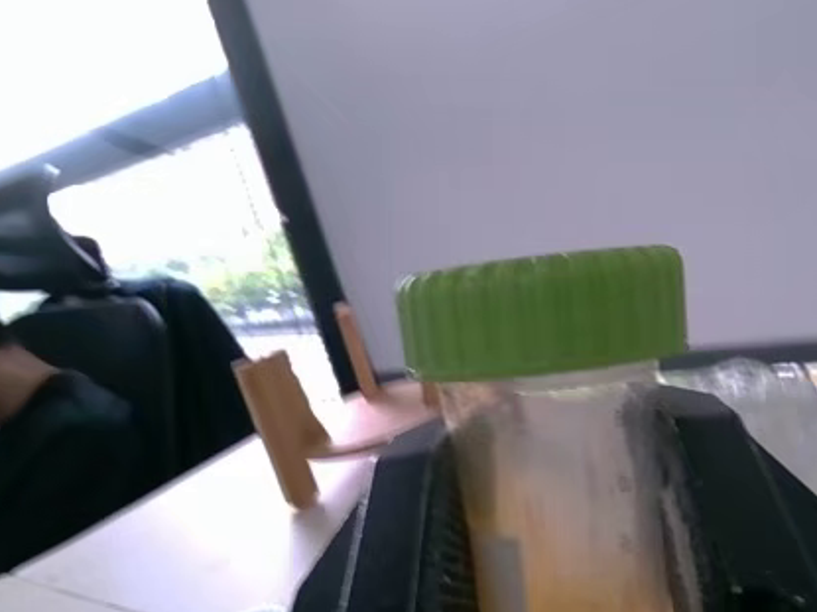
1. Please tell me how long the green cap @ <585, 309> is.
About 3.1 cm.
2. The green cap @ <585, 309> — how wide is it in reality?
About 1.2 cm.
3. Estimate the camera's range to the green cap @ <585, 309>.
About 7.9 cm.
